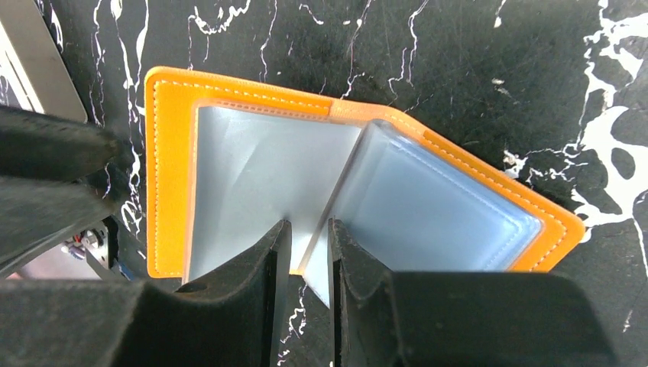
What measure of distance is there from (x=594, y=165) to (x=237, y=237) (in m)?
0.127

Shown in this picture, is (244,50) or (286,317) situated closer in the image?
(244,50)

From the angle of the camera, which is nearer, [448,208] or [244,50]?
[448,208]

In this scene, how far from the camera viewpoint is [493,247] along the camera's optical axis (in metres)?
0.107

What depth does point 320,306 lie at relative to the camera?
0.191 m

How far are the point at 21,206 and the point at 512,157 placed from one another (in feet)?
0.517

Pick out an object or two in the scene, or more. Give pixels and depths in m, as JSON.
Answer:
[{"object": "credit card", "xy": [435, 214], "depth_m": 0.116}]

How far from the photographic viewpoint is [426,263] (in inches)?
4.74

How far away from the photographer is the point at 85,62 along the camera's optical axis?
0.786ft

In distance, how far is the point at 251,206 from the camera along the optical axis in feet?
0.423

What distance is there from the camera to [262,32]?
14.9 cm

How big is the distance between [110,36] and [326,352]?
0.243 meters

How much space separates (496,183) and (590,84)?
0.038 meters

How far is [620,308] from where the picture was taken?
0.360 ft

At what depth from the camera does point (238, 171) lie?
11.6 centimetres

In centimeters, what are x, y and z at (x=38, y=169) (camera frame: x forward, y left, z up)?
(12.6, 11.0, 0.7)

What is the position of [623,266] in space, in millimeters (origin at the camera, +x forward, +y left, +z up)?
(106, -96, -26)

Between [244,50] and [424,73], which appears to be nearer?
[424,73]
